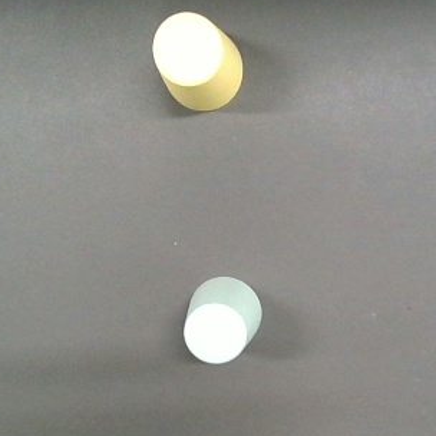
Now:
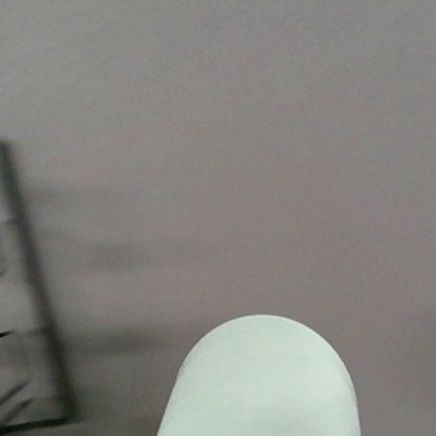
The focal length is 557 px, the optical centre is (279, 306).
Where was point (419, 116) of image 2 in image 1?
[157, 237]
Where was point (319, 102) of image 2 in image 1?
[88, 224]
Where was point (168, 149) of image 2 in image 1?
out of view
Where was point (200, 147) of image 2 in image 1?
[8, 250]
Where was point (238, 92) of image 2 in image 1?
[33, 215]
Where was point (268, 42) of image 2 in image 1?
[52, 184]
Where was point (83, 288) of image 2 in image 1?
out of view
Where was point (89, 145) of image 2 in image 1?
out of view
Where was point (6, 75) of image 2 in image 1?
out of view
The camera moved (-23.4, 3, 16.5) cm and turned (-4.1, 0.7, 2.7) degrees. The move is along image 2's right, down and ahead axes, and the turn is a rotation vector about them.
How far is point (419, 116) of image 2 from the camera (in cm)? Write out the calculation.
Same point in image 1: (157, 237)
Lens distortion: small
Corrected for the turn = (157, 237) rotated by (4.1, -0.7, -2.7) degrees = (144, 202)
Disparity in x = 144 − 419 = -275 px
Pixels from centre = 144 − 279 = -135 px
Depth = (focal length × move right − pixels from centre × move ahead) / disparity = (557 × (-23.4) − (-135) × 16.5) / (-275) = (-13033.8 − (-2227.5)) / (-275) = -10806.3 / (-275) = 39.3 cm
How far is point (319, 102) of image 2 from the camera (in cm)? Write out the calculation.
Same point in image 1: (88, 224)
Lens distortion: small
Corrected for the turn = (88, 224) rotated by (4.1, -0.7, -2.7) degrees = (73, 192)
Disparity in x = 73 − 319 = -246 px
Pixels from centre = 73 − 279 = -206 px
Depth = (focal length × move right − pixels from centre × move ahead) / disparity = (557 × (-23.4) − (-206) × 16.5) / (-246) = (-13033.8 − (-3399)) / (-246) = -9634.8 / (-246) = 39.2 cm
